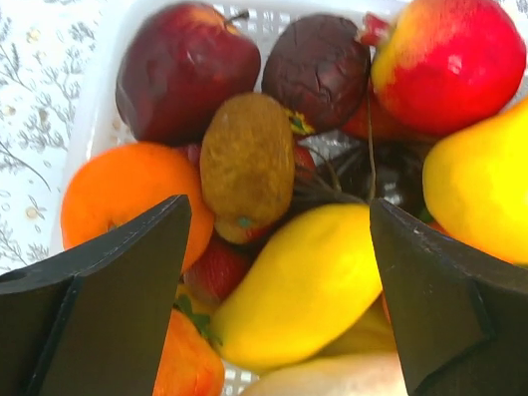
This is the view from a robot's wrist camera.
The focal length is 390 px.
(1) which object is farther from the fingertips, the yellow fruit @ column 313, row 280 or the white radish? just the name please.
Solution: The white radish.
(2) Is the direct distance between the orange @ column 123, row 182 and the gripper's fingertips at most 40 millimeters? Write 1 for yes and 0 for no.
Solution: 0
